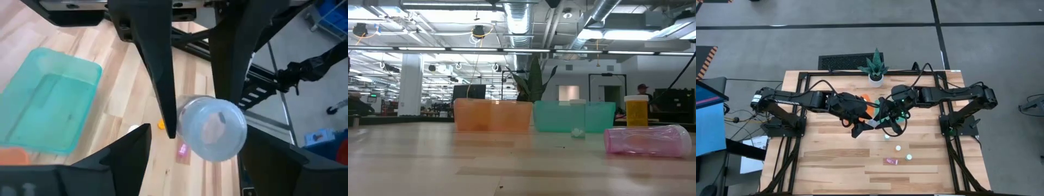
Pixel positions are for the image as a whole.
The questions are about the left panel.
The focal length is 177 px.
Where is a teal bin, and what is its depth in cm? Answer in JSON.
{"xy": [49, 109], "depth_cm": 35.1}
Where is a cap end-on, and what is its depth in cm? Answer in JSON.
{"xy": [211, 128], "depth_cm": 8.8}
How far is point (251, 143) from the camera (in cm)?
8.5
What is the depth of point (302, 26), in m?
3.622
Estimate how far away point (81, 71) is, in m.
0.388
